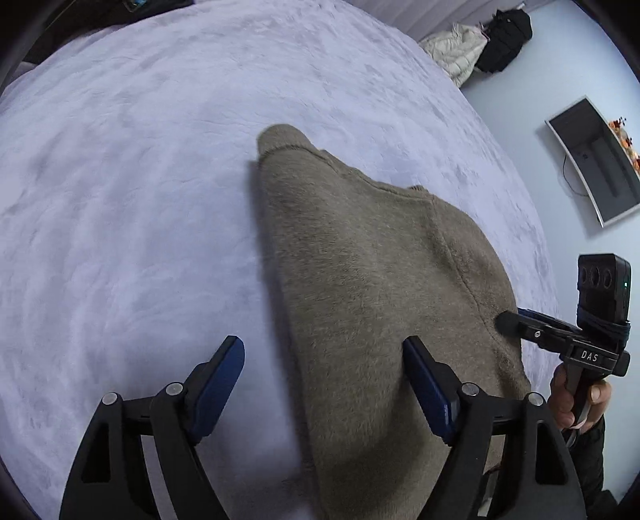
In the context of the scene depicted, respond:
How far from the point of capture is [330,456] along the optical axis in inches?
3.75

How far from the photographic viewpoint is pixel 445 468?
4.3 centimetres

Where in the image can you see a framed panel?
(592, 160)

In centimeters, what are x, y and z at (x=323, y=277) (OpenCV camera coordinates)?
(0.1, 0.2, 12.1)

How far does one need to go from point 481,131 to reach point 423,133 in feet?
1.53

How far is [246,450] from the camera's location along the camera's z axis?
10.5 cm

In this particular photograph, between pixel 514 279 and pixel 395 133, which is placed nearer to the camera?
pixel 395 133

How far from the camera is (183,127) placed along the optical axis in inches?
5.83

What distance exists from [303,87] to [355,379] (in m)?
0.30

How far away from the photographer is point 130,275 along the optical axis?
110 mm

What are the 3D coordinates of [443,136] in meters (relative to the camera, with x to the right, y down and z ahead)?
(0.227, -0.254, 0.366)

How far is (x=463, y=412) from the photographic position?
0.06 meters

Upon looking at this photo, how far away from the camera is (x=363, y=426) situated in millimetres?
95

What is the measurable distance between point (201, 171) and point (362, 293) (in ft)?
0.44

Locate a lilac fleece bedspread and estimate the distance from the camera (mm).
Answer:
[140,180], 127 mm

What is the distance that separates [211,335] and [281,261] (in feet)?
0.19

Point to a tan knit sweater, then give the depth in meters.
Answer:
(371, 287), 0.122 meters

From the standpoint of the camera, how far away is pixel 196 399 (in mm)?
68

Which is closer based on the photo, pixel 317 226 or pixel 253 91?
pixel 317 226

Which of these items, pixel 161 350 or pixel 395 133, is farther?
pixel 395 133
